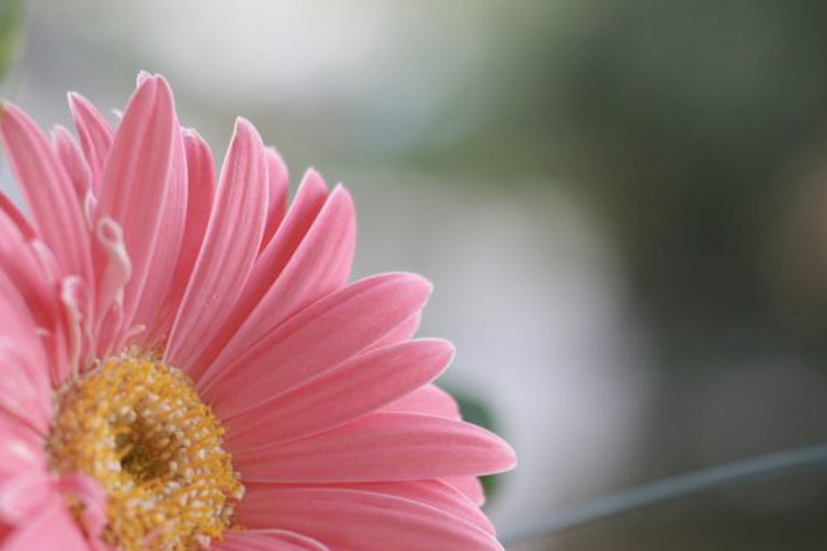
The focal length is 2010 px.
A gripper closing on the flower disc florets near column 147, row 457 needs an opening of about 2.5 cm.
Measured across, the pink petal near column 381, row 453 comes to 0.8 cm.
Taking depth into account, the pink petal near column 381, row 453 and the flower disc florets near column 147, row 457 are 3.0 cm apart.
